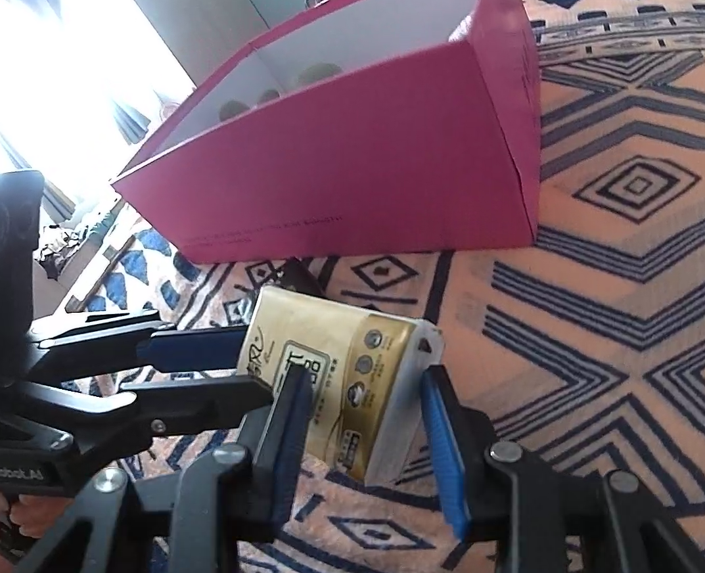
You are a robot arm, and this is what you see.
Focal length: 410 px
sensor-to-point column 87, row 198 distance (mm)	2115
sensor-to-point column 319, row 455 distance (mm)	124
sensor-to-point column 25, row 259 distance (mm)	147
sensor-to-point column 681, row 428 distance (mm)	100
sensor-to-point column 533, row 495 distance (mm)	63
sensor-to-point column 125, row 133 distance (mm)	2229
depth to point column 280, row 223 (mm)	239
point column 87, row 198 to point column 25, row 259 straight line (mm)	2542
